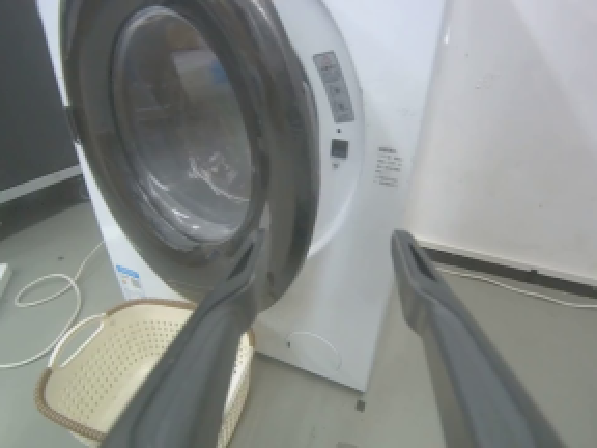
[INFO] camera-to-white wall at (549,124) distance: 68.1 cm
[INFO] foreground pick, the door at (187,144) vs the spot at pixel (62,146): The door at (187,144)
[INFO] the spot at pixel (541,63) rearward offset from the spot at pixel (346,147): 25.3 cm
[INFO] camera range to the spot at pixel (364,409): 57.8 cm
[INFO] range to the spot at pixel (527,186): 75.7 cm
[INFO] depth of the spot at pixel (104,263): 97.1 cm
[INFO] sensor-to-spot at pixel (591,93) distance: 62.2 cm
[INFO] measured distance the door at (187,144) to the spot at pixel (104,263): 67.0 cm
